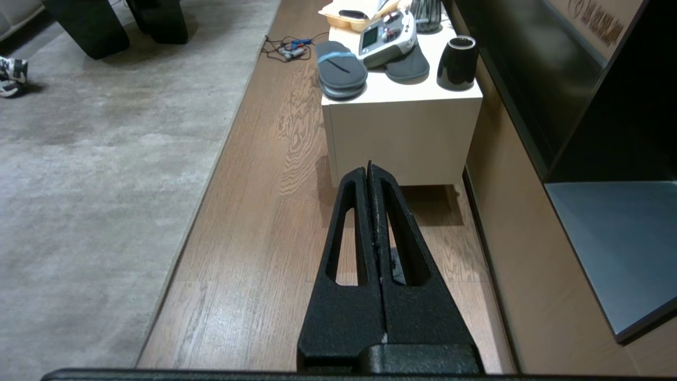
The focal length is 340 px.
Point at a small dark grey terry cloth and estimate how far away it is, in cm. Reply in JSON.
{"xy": [341, 70], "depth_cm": 83.8}
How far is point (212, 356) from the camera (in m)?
0.832
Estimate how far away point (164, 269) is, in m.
1.003
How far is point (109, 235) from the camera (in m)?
1.103
